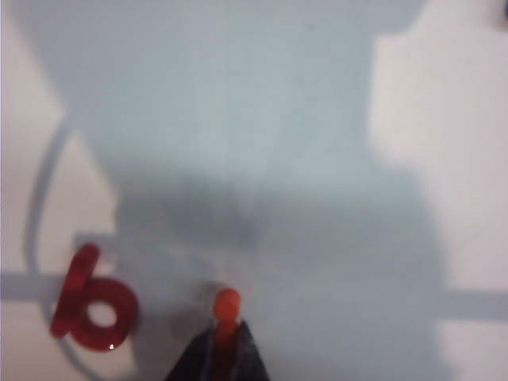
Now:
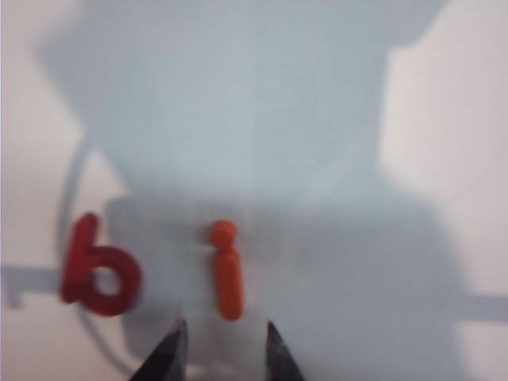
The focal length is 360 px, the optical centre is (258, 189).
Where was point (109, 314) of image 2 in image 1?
[103, 349]
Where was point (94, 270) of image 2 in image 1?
[90, 303]
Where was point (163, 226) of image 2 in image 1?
[166, 261]
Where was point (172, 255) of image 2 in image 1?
[173, 290]
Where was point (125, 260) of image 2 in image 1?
[123, 294]
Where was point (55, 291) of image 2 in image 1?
[47, 321]
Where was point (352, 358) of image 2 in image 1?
out of view
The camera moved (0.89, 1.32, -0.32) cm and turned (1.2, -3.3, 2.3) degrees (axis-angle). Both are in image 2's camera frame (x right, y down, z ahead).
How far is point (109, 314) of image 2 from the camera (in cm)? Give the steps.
Match in image 1: (103, 349)
Lens distortion: small
Corrected for the turn = (103, 349) rotated by (-1.2, 3.3, -2.3) degrees = (132, 360)
Parallax in y = 360 - 314 = 46 px
Pixels from centre = 360 - 189 = 171 px
Depth = (focal length · move down - pixels from centre · move ahead) / parallax = (360 · 1.32 - 171 · (-0.32)) / 46 = (475.2 - (-54.72)) / 46 = 529.92 / 46 = 11.5 cm
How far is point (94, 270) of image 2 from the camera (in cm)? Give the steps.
Match in image 1: (90, 303)
Lens distortion: small
Corrected for the turn = (90, 303) rotated by (-1.2, 3.3, -2.3) degrees = (118, 315)
Parallax in y = 315 - 270 = 45 px
Pixels from centre = 315 - 189 = 126 px
Depth = (focal length · move down - pixels from centre · move ahead) / parallax = (360 · 1.32 - 126 · (-0.32)) / 45 = (475.2 - (-40.32)) / 45 = 515.52 / 45 = 11.5 cm
